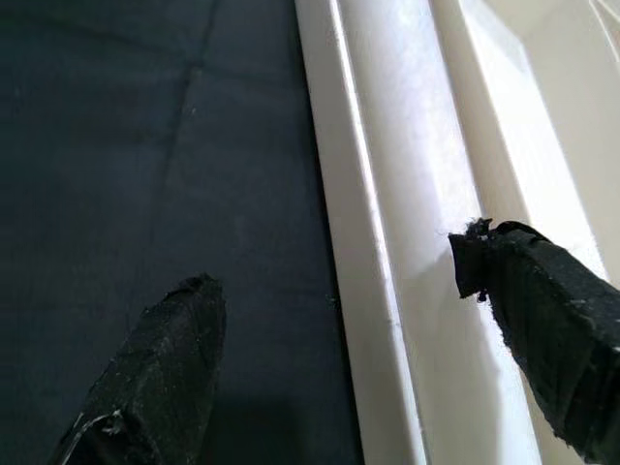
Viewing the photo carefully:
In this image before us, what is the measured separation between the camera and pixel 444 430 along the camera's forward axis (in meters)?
0.10

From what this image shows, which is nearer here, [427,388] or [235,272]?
[427,388]

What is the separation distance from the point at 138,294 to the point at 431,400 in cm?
9.3

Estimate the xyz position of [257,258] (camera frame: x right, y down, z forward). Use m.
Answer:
(-0.021, 0.012, 0.153)

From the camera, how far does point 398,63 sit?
12.2cm

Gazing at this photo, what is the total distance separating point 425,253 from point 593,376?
0.05 metres

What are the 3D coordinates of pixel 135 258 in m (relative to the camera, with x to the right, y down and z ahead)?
(-0.061, 0.011, 0.135)

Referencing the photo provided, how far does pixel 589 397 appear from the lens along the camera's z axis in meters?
0.06

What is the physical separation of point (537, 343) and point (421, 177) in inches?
2.10

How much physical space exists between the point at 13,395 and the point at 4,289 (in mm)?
31

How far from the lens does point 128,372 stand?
6.4 centimetres

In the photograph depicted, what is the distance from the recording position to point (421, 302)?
4.04 inches

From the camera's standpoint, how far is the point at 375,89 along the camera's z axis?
12.3 centimetres

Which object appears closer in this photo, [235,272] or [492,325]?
[492,325]

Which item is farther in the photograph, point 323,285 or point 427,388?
point 323,285

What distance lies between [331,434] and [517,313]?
0.08m

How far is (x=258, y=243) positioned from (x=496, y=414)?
3.83 inches

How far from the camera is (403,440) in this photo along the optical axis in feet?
0.33

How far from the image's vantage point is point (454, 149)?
0.12m

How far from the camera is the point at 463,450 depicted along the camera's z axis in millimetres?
96

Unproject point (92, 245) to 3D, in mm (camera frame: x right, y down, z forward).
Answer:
(-74, 6, 132)
